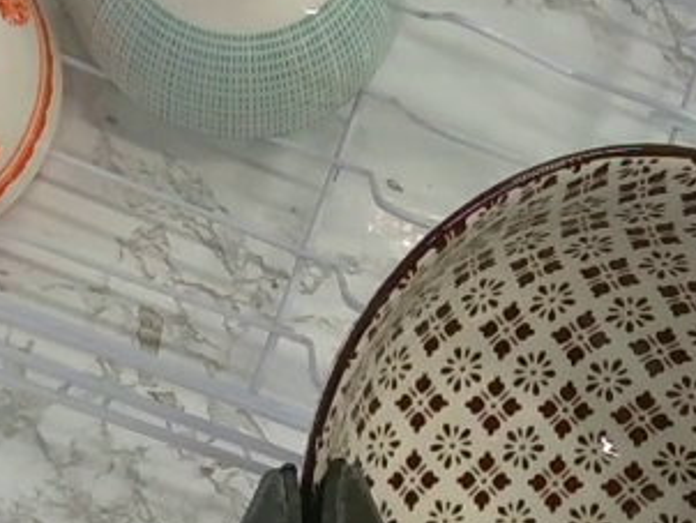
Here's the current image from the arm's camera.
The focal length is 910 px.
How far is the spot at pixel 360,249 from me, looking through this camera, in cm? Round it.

33 cm

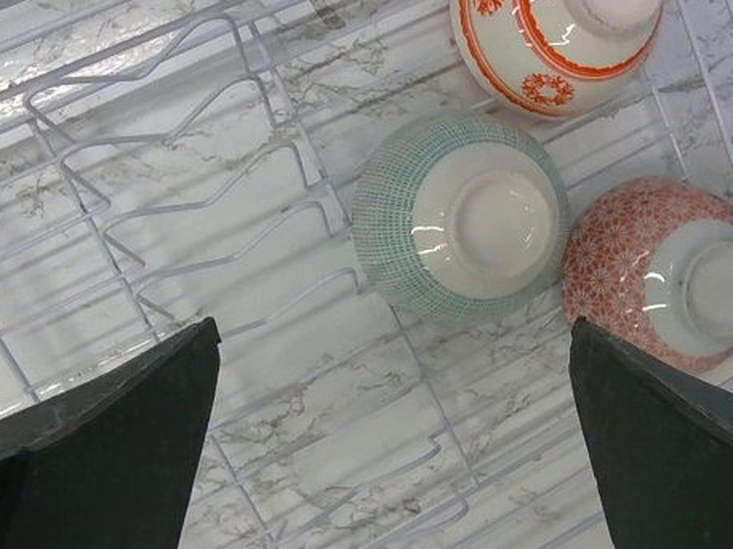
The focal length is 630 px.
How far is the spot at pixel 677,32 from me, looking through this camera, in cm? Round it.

36 cm

